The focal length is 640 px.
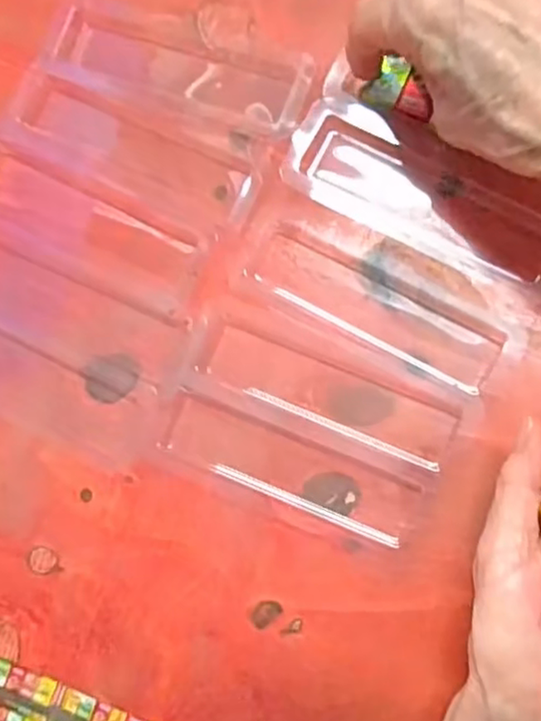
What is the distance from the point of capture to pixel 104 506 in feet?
1.03

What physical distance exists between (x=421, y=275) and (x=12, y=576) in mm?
246

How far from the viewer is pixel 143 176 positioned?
0.34 metres

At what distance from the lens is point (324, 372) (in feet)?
0.99

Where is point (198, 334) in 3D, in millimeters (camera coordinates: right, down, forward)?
(-33, -11, 316)

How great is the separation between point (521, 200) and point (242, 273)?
5.30 inches

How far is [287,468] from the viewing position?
11.60 inches

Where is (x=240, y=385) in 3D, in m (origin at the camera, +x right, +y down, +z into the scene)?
(-0.013, 0.013, 0.308)

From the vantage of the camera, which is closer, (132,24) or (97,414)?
(97,414)

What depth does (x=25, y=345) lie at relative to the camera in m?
0.34

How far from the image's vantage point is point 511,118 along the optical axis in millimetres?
227

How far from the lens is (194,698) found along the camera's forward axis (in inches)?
11.22

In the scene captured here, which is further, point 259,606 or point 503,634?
point 259,606

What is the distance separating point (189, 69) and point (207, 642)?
28.2 centimetres

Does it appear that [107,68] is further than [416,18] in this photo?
Yes

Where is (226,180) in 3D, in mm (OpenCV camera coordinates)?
(-20, -87, 330)

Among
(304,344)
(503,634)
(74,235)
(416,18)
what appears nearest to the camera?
(503,634)

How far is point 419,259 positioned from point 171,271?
4.76 inches

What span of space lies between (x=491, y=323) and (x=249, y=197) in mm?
132

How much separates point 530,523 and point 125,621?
19.4cm

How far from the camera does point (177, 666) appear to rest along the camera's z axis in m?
0.29

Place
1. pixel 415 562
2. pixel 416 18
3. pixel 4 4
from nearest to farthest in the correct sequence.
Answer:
pixel 416 18 → pixel 415 562 → pixel 4 4

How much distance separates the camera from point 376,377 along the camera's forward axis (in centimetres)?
29.3
